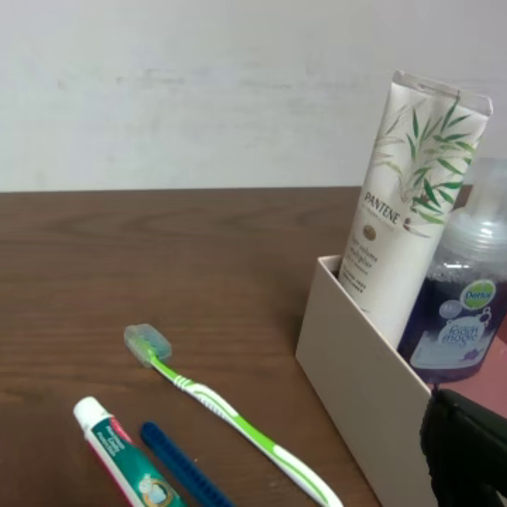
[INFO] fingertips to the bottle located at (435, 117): 0.207 metres
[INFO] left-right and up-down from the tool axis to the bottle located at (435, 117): right: 0.120 metres and up: 0.034 metres
